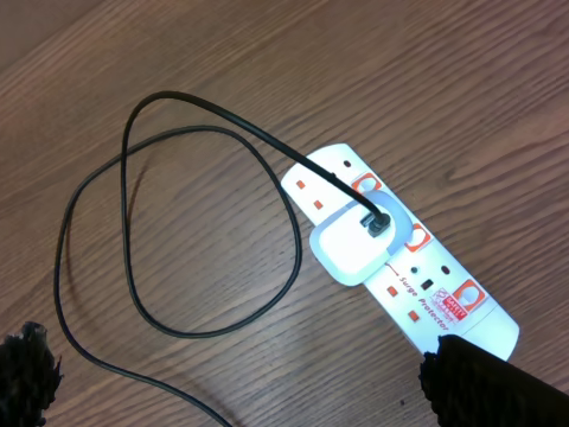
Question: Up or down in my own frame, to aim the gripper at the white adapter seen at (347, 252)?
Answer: Down

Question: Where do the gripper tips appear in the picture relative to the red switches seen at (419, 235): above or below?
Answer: Below

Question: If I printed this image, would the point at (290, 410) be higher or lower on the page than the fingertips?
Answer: Lower

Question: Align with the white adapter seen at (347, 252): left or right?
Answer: Right

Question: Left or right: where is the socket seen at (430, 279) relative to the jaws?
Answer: Right

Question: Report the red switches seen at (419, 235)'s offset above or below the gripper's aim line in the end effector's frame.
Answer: Down by 6.4 cm

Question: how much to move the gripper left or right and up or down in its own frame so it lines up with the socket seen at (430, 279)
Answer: Right by 13.0 cm and down by 8.8 cm

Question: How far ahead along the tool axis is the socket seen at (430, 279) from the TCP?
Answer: 16.1 cm

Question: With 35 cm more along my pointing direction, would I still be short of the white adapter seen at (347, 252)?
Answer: No

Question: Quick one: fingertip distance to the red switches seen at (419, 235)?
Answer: 23.1 cm

